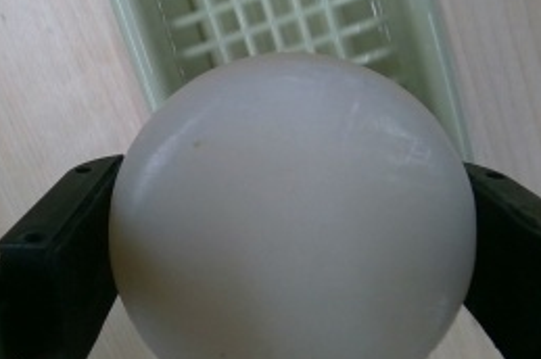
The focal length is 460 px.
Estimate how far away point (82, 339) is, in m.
0.074
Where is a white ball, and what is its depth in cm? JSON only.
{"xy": [293, 218], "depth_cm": 7.1}
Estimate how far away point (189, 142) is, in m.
0.072
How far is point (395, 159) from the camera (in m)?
0.071
